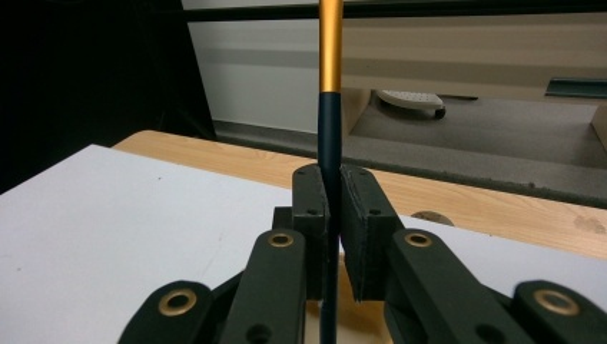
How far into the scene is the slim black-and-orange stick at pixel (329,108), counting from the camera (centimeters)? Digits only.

8.8

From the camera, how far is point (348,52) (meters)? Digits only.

1.339

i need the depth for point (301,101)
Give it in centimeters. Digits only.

151.8

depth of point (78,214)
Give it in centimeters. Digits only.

38.3

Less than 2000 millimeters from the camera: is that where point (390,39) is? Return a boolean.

true

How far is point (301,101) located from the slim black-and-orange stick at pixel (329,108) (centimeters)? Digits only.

146.7

